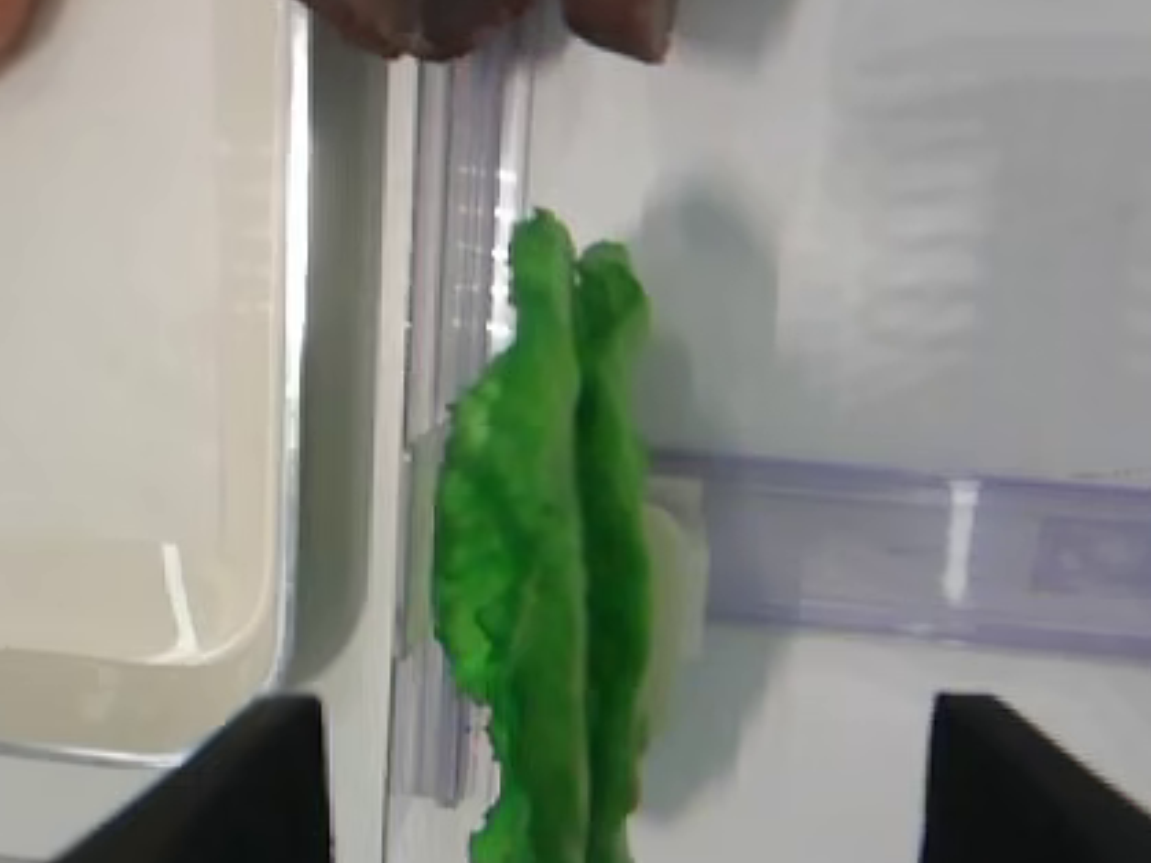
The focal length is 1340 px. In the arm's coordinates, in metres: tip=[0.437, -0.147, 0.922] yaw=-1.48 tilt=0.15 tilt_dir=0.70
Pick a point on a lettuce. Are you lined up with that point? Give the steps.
Lettuce: pixel (550, 636)
Where the gripper would land: (656, 607)
Gap right in the image ~ -0.010 m
Gap up in the image ~ 0.006 m (as if seen from straight overhead; perspective puts the point's pixel below the landing spot)
Image right, in the arm's axes = (cos(yaw), sin(yaw)) = (cos(-1.48), sin(-1.48)) = (0.091, -0.996)
Image up, in the arm's axes = (-sin(yaw), cos(yaw)) = (0.996, 0.091)
Move = gap right * image right + gap up * image up = -0.010 * (0.091, -0.996) + 0.006 * (0.996, 0.091) = (0.005, 0.011) m
New position = tip + move = (0.437, -0.147) + (0.005, 0.011) = (0.442, -0.136) m
Distance to move = sqrt(0.005**2 + 0.011**2) = 0.012 m
Lined up (within 0.02 m)? 0.012 < 0.02, so yes
